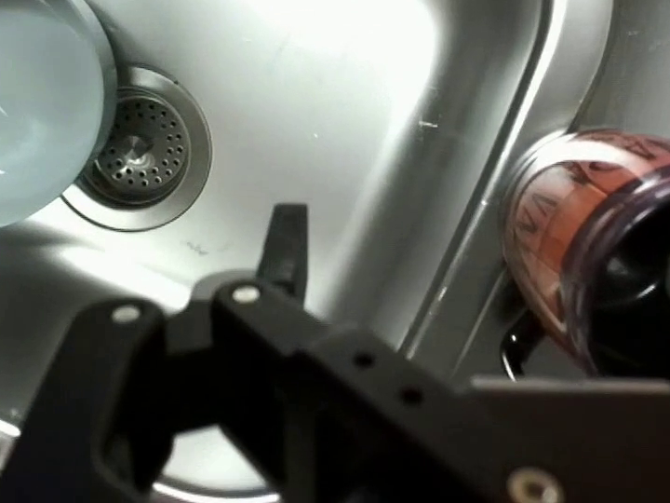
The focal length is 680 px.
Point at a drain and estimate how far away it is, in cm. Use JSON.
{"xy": [142, 180], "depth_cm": 48.6}
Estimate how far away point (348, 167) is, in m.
0.478
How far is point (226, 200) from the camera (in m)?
0.486
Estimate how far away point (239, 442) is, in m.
0.113
